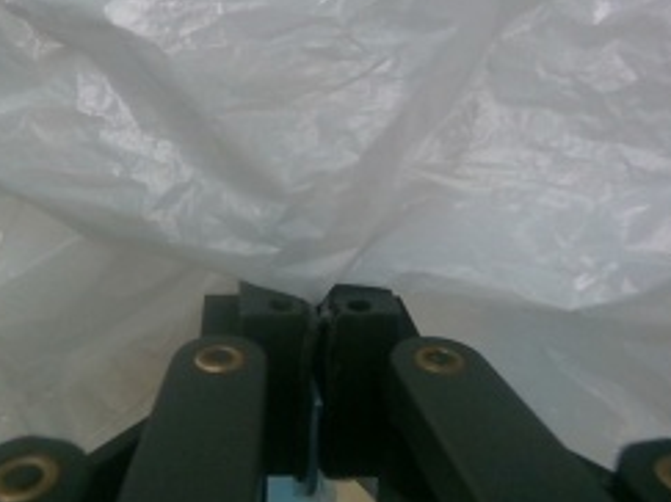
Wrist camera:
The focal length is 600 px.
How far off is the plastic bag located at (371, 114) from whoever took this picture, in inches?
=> About 3.9 inches.
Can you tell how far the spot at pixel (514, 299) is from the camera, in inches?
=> About 4.0 inches.
